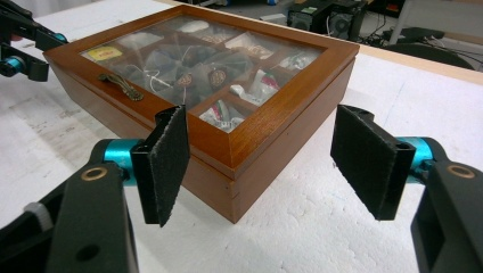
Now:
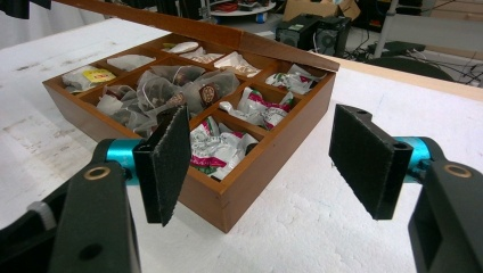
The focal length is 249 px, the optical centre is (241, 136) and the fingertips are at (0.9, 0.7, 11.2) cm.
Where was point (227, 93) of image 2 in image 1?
[238, 76]
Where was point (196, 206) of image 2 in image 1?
[204, 195]
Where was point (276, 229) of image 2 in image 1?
[286, 221]
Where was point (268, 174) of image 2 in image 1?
[279, 164]
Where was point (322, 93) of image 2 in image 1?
[339, 81]
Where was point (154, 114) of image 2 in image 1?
[161, 96]
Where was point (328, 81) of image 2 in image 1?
[346, 67]
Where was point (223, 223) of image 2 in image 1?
[232, 213]
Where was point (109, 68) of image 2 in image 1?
[116, 47]
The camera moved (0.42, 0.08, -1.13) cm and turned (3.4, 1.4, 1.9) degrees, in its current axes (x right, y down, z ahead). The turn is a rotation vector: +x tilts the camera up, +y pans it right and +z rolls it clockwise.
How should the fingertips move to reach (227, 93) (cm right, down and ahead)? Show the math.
Same point in image 1: (238, 76)
Lens distortion: small
With the camera's turn undone = (238, 76) rotated by (-3.4, -1.4, -1.9) degrees = (230, 92)
Parallax in x = 230 − 227 = 3 px, too small to triangulate
Depth by eye ≈ 23.9 cm
Right of the camera = (x − centre x) × depth ÷ focal length = (227 − 241) × 23.9 ÷ 249 = -1.3 cm
Down from the camera = (y − centre y) × depth ÷ focal length = (93 − 136) × 23.9 ÷ 249 = -4.1 cm
Offset = (right, down, depth) − fingertips = (-1.3, -4.1, 23.9) − (0.9, 0.7, 11.2) = (-2.2, -4.8, 12.7) cm
Between the fingers? no
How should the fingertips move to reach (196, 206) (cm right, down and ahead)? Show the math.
Same point in image 1: (204, 195)
Lens distortion: small
With the camera's turn undone = (204, 195) rotated by (-3.4, -1.4, -1.9) degrees = (199, 212)
Parallax in y = 212 − 206 = 6 px, too small to triangulate
Depth by eye ≈ 18.7 cm
Right of the camera = (x − centre x) × depth ÷ focal length = (196 − 241) × 18.7 ÷ 249 = -3.4 cm
Down from the camera = (y − centre y) × depth ÷ focal length = (206 − 136) × 18.7 ÷ 249 = 5.3 cm
Offset = (right, down, depth) − fingertips = (-3.4, 5.3, 18.7) − (0.9, 0.7, 11.2) = (-4.3, 4.6, 7.5) cm
Between the fingers? no
